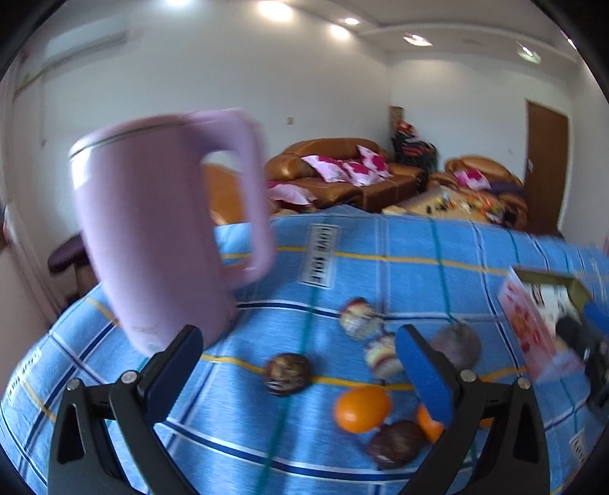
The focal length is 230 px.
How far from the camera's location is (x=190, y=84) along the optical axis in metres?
1.447

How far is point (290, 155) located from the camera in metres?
2.219

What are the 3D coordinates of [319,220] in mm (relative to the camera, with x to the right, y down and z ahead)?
(30, -55, 317)

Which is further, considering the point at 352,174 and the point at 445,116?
the point at 445,116

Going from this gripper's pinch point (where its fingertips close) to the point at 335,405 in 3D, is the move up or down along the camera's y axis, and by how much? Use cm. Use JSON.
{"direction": "down", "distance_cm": 7.6}

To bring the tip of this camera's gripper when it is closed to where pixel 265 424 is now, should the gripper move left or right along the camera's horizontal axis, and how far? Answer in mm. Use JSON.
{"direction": "left", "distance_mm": 23}

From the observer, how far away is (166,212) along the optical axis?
14.6cm

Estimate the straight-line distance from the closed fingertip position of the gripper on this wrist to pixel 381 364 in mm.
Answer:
81

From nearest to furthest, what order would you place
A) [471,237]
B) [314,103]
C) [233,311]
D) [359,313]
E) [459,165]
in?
[359,313]
[233,311]
[471,237]
[314,103]
[459,165]

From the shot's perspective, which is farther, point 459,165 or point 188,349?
point 459,165

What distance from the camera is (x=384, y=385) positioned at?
0.161 metres

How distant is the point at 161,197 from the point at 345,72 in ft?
11.775

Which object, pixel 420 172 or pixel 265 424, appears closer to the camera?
pixel 265 424

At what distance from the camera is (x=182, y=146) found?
140 millimetres

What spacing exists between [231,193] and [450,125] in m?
3.955

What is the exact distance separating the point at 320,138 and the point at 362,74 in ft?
5.264

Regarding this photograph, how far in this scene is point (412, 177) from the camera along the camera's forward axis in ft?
8.796

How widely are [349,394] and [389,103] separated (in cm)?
465.6

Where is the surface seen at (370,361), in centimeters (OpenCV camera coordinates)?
(5.7, 7.9, 16.4)

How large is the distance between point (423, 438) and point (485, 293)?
0.717ft

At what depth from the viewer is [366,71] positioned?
2705 millimetres

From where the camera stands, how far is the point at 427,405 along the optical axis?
66 mm

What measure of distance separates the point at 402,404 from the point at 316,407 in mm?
68

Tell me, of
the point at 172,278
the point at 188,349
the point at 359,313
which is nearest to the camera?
the point at 188,349

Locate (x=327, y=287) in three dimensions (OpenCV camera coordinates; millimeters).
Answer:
(32, 30, 255)

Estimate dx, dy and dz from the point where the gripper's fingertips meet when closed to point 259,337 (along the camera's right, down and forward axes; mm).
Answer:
(-37, 40, 86)

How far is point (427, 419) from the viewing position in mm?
109
